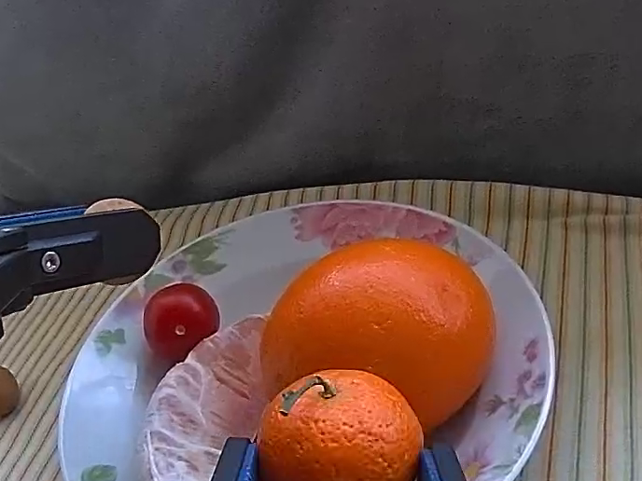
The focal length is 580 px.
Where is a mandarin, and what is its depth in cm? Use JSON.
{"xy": [341, 446], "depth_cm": 11.0}
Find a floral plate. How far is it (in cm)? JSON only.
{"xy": [525, 283], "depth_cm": 19.5}
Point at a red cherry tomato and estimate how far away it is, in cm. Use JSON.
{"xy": [180, 319], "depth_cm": 21.1}
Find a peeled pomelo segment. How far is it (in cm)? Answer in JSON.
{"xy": [199, 405], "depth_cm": 18.9}
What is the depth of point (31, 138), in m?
0.324
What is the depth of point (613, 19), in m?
0.203
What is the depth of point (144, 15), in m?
0.246
